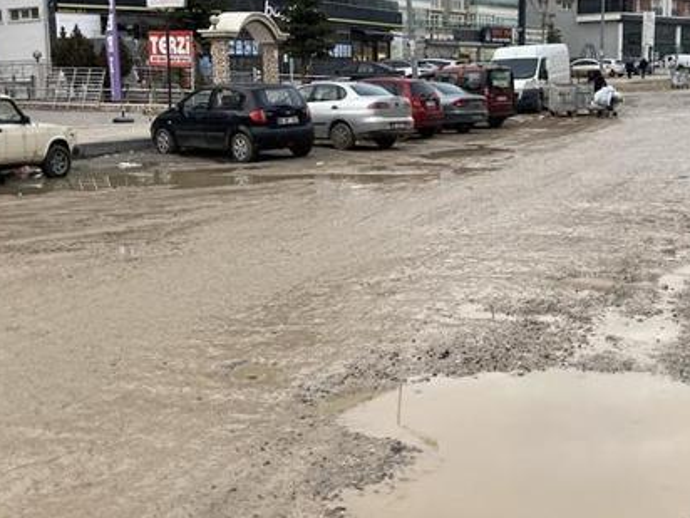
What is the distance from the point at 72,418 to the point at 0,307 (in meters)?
2.82

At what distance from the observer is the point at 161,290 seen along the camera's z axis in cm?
844

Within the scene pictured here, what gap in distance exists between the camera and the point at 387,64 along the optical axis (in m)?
50.1

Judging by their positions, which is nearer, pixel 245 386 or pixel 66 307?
pixel 245 386

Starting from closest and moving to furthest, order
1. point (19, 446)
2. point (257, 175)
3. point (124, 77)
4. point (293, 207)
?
1. point (19, 446)
2. point (293, 207)
3. point (257, 175)
4. point (124, 77)

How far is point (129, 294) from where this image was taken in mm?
8339

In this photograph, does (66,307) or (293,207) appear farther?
(293,207)

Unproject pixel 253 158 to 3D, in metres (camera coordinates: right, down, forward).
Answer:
(-1.76, -1.95, 19.97)

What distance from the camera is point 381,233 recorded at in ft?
36.6

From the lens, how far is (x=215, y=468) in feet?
15.5

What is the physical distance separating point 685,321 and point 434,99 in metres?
18.5

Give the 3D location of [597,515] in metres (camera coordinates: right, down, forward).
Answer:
(1.05, 1.06, 4.25)

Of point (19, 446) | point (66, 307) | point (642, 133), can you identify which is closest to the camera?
point (19, 446)

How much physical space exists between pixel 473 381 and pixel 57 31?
5097 centimetres

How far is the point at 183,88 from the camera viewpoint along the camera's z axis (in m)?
38.6

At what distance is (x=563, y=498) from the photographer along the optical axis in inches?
175

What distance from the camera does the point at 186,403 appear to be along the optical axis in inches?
223

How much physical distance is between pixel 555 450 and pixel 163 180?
43.3ft

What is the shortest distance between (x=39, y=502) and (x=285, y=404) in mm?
1542

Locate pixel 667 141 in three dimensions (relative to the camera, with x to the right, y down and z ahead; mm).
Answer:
(7253, -2636, 22734)

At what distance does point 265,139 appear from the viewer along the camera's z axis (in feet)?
64.6

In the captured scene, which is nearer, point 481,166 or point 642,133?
point 481,166

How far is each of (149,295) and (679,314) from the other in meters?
4.08
